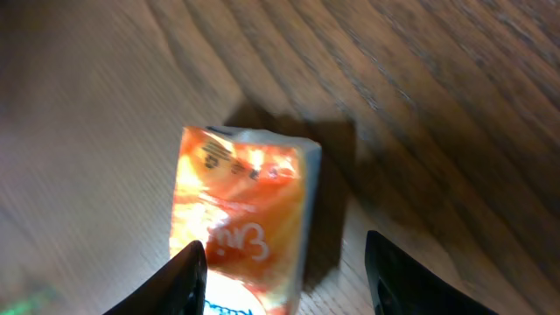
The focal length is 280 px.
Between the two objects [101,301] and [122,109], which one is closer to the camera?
[122,109]

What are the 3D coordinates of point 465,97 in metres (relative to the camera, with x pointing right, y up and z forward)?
(0.063, 0.020, 0.095)

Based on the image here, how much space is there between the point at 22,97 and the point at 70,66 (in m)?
0.06

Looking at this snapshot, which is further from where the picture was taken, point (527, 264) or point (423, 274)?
point (527, 264)

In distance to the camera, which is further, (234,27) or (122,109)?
(122,109)

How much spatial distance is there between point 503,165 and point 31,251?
0.29 m

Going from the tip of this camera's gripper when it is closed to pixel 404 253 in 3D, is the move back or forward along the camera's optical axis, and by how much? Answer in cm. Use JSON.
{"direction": "back", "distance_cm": 2.0}

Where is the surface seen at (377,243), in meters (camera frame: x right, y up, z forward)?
(0.030, -0.026, 0.084)

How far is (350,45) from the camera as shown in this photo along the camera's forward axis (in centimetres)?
10.7

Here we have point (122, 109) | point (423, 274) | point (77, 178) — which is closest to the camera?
point (423, 274)

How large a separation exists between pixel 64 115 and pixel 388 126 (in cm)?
19.0

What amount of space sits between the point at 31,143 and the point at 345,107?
21.4cm

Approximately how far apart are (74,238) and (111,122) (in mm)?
89

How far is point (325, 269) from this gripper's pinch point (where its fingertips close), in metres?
0.04

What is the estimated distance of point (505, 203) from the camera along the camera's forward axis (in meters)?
0.09

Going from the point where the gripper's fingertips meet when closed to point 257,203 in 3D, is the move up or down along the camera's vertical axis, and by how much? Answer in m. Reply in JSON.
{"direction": "up", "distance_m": 0.019}

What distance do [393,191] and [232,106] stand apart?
77 millimetres

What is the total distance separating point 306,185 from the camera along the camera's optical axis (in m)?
0.09

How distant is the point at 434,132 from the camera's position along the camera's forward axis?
0.10 metres

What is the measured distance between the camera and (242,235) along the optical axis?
0.10m

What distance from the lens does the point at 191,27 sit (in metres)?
0.13

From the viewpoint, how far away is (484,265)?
0.10 m

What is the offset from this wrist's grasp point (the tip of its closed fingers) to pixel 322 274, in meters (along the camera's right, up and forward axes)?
(0.020, -0.016, 0.027)

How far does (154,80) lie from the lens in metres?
0.15

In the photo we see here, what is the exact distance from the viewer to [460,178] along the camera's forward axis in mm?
98

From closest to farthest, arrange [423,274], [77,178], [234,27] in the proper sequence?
[423,274]
[234,27]
[77,178]

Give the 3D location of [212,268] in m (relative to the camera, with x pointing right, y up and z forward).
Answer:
(-0.022, -0.038, 0.097)
